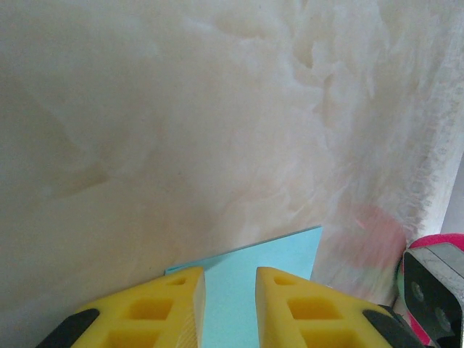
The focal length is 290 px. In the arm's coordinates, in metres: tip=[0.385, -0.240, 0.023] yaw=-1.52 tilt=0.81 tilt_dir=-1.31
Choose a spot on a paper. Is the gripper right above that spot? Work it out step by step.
Paper: at (291, 250)
Spot straight below the gripper: (212, 269)
Error right in the picture: about 0.049 m
Error up in the picture: about -0.013 m (as if seen from straight overhead; perspective puts the point's pixel above the landing spot)
Picture right, in the arm's axes = (cos(yaw), sin(yaw)) = (cos(-1.52), sin(-1.52)) = (0.051, -0.999)
Picture up, in the arm's axes = (-sin(yaw), cos(yaw)) = (0.999, 0.051)
Move = error right * picture right + error up * picture up = 0.049 * (0.051, -0.999) + (-0.013) * (0.999, 0.051) = (-0.010, -0.050) m
New position = tip + move = (0.385, -0.240) + (-0.010, -0.050) = (0.375, -0.290) m
Distance to move = sqrt((-0.010)^2 + (-0.050)^2) = 0.051 m
Lined up (within 0.02 m)? 0.051 >= 0.02, so no
